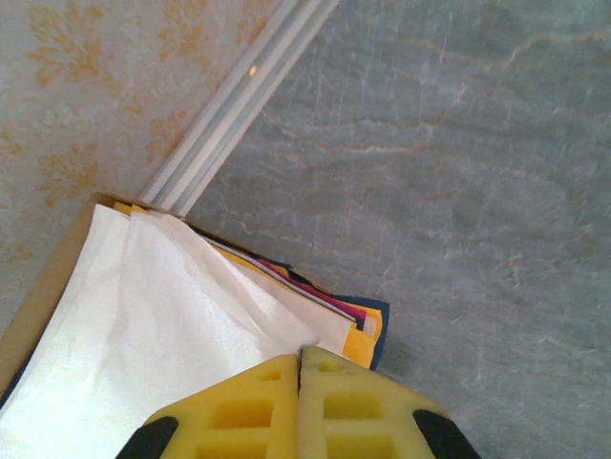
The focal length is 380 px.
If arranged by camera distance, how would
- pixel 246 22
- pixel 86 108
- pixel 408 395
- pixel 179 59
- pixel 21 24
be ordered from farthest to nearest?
pixel 246 22 → pixel 179 59 → pixel 86 108 → pixel 21 24 → pixel 408 395

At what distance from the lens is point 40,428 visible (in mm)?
240

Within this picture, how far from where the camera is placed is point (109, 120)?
0.935ft

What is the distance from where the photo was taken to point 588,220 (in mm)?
251

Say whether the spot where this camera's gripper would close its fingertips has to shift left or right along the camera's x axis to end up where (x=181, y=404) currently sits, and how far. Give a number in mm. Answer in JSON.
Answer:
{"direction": "left", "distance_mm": 23}

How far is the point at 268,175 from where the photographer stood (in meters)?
0.293

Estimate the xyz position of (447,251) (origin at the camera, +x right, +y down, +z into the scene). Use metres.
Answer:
(0.102, 0.014, 0.260)

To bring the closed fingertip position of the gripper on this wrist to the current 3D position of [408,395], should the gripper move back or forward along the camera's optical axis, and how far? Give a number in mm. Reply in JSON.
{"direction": "back", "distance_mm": 26}

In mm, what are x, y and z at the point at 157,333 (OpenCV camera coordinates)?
(-87, 62, 225)

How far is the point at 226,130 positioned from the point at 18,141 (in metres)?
0.145

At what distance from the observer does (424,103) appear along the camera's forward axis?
28.6cm

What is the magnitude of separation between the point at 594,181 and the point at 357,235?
0.544ft

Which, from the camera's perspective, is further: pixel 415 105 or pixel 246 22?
pixel 246 22

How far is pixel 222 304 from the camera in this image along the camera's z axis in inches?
7.76

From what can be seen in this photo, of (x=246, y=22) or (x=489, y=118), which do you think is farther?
(x=246, y=22)

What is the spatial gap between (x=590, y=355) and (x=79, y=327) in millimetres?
332

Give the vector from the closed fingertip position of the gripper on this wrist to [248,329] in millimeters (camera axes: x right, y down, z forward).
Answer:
(-27, 15, 94)

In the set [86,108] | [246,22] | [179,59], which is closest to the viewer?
[86,108]

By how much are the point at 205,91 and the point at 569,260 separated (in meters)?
0.331

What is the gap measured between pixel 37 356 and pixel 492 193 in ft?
1.092

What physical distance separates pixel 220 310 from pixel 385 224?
135 millimetres

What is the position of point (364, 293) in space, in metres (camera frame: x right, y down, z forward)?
(0.044, 0.044, 0.263)

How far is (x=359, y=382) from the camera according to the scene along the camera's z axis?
0.073 meters

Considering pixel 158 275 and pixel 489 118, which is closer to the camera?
pixel 158 275

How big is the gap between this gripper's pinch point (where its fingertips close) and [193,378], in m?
0.139

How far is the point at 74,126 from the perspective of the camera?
26.3cm

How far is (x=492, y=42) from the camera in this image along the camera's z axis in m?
0.288
